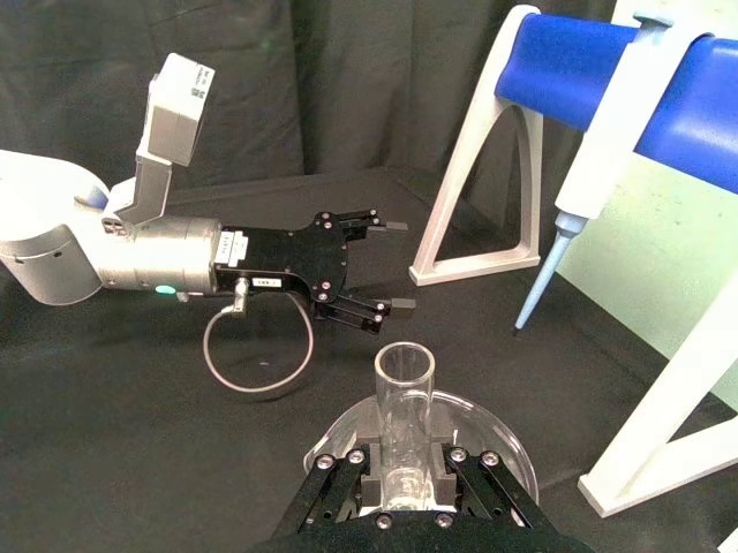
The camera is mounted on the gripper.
Input: How far from the camera would you say pixel <575, 144> is? Tell me briefly.
Output: I'd say 748 mm.
Input: Going by depth from the camera, is pixel <527, 269> the nearer one relative to pixel <416, 341>? Return a boolean.
Output: false
Input: For pixel <531, 186> and pixel <170, 224>, whose distance to the camera is larger? Tell me briefly.
Output: Pixel <531, 186> is further away.
Input: Give me the range from the camera to pixel <105, 497>. Tell me briefly.
Output: It's roughly 299 mm from the lens.
Input: What distance is there between pixel <575, 144> and pixel <105, 497>? Tell me briefly.
Output: Around 778 mm.
